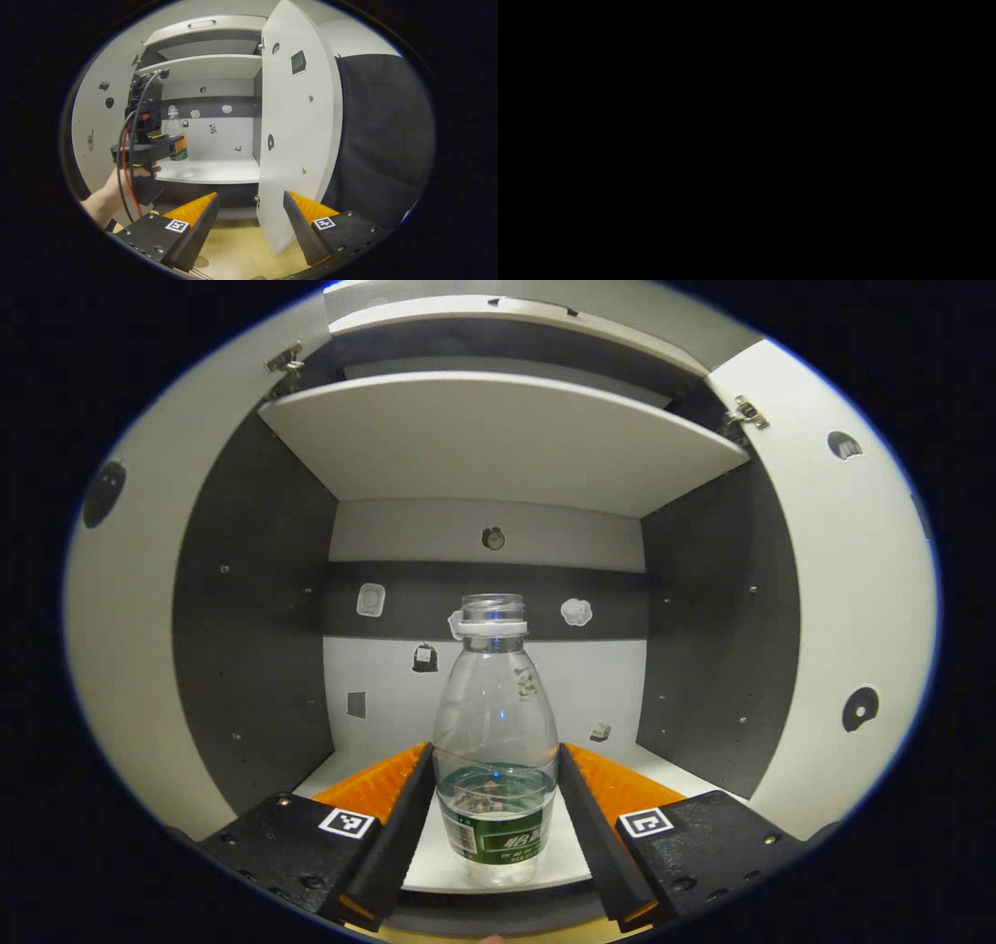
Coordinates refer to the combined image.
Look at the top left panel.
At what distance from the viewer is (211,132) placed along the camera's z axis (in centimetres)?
54.5

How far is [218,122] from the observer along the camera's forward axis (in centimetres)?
54.3

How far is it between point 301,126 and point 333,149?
5.7 centimetres

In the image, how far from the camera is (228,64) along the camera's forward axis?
1.167ft

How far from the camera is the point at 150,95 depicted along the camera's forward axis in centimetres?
36.2

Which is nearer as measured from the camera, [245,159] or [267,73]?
[267,73]

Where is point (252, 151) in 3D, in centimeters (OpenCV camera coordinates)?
(1.2, 4.7, 59.8)

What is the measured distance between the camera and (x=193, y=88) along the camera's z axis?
1.601 ft

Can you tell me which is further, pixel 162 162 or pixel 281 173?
pixel 162 162

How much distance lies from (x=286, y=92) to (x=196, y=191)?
23.66 inches

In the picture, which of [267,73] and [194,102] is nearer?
[267,73]

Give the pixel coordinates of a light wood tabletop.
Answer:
[241,241]

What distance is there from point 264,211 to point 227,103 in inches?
20.03

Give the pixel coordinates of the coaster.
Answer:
[202,262]

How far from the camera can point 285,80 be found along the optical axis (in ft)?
0.568

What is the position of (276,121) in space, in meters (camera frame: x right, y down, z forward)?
(0.051, -0.047, 0.229)

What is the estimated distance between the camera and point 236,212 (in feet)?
1.475

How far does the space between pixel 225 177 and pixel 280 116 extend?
0.268m

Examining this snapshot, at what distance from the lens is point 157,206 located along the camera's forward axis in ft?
1.189
